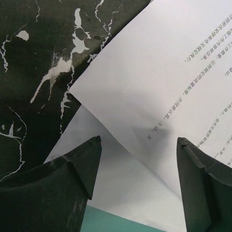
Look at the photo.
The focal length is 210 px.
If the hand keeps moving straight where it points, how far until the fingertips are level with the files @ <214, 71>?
Around 6.1 cm forward.

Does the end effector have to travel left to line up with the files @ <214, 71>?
No

